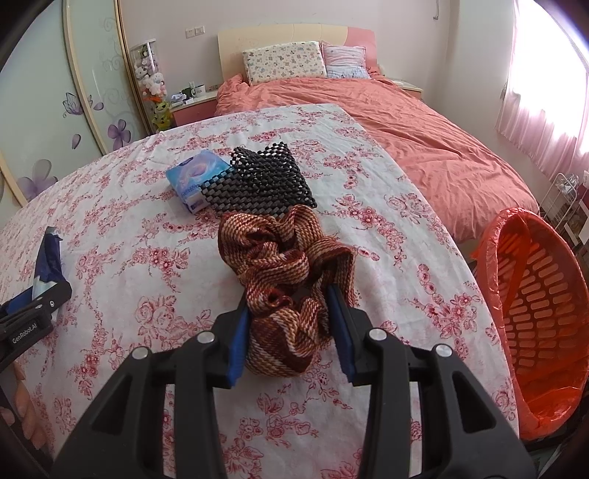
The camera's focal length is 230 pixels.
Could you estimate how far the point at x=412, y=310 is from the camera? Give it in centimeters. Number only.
11.9

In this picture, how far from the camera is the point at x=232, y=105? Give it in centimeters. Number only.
111.2

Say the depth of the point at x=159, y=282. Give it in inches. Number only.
5.5

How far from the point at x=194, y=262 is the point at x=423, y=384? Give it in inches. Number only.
6.0

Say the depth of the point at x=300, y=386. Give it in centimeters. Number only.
9.8

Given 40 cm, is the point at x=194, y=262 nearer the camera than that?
Yes

